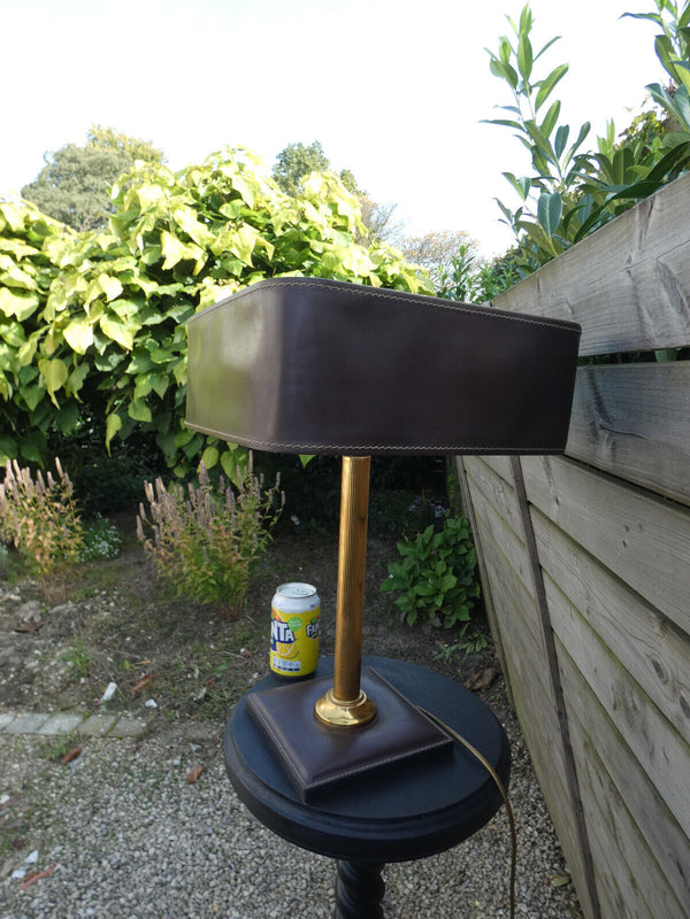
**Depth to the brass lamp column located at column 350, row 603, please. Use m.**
about 0.817m

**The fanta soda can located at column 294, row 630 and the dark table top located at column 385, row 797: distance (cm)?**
about 27.2cm

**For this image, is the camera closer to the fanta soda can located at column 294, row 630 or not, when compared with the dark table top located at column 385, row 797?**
no

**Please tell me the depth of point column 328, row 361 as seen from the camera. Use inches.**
about 23.0in

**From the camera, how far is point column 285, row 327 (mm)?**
about 580mm

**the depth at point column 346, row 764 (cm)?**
about 75.5cm

